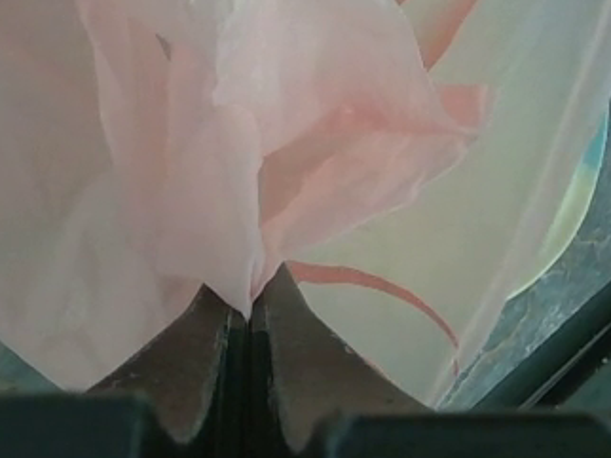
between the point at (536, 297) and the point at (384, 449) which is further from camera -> The point at (536, 297)
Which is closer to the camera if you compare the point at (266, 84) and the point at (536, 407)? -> The point at (266, 84)
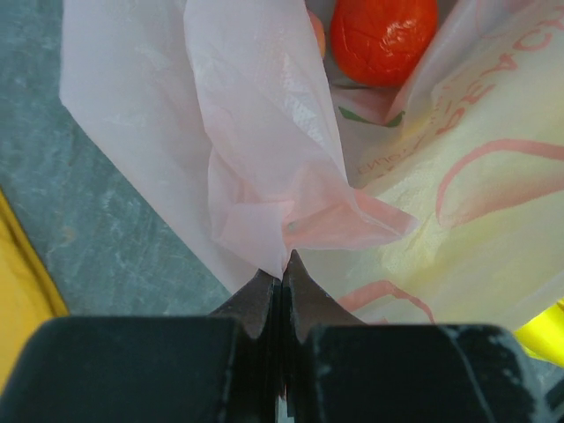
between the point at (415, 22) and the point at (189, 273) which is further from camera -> The point at (189, 273)
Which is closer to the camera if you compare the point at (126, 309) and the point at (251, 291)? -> The point at (251, 291)
